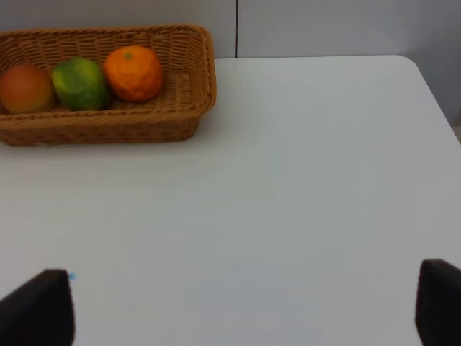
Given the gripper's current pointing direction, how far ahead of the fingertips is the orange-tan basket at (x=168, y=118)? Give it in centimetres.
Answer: 36.4
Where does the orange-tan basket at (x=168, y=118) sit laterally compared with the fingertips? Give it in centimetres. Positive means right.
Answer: -6.0
